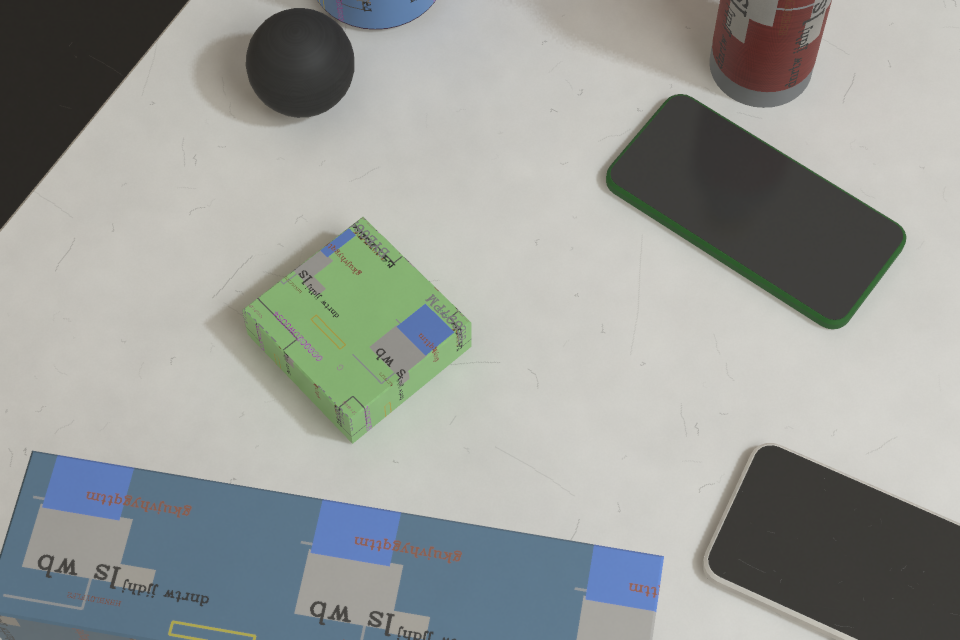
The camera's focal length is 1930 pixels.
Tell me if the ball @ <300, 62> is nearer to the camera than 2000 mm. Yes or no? yes
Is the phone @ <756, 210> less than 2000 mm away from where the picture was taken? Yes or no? yes
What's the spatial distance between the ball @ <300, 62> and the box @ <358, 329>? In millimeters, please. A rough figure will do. 145 mm
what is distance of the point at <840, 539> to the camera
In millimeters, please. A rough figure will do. 912 mm
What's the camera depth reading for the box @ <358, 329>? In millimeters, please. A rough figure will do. 940 mm
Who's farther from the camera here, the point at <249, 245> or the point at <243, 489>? the point at <249, 245>
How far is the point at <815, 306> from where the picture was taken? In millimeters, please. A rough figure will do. 968 mm
